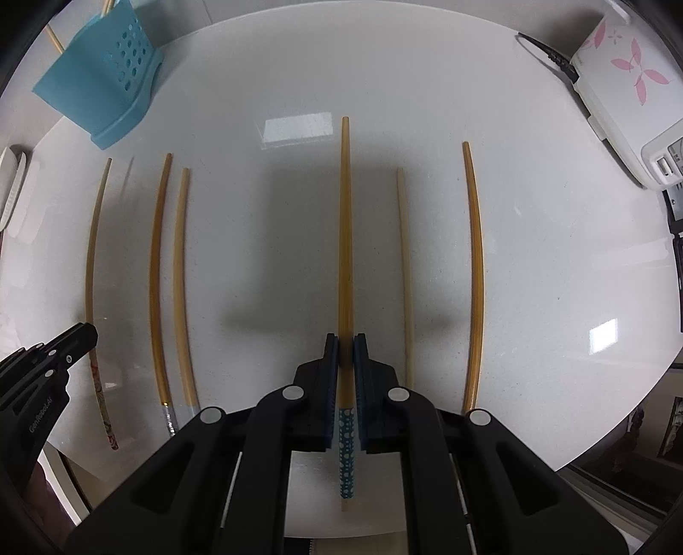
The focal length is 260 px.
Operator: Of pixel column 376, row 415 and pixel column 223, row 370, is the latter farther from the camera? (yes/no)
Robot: Yes.
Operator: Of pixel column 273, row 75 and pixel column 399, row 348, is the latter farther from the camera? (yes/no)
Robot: No.
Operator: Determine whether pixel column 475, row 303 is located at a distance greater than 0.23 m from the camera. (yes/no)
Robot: No.
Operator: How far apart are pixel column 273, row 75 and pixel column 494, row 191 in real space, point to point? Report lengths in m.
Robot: 0.192 m.
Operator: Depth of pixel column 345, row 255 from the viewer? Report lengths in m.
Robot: 0.141 m.
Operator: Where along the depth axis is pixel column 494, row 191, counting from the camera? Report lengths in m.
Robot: 0.151 m.
